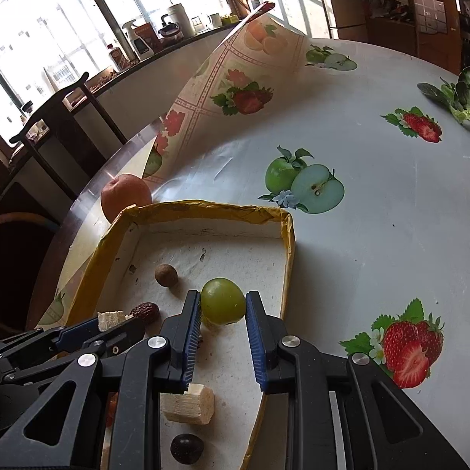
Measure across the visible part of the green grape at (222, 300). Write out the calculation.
Real size ≈ 2.6 cm
Opposite edges: (222, 277), (224, 325)
Size in pixels = √((224 - 222)² + (325 - 277)²) = 48 px
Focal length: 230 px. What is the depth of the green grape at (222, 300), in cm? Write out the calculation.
Depth = focal length × real size / size in pixels = 230 × 2.6 / 48 = 12.5 cm
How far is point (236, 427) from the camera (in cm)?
13.5
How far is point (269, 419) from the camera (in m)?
0.135
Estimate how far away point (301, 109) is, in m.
0.273
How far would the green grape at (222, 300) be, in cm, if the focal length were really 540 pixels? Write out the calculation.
Depth = focal length × real size / size in pixels = 540 × 2.6 / 48 = 29.2 cm
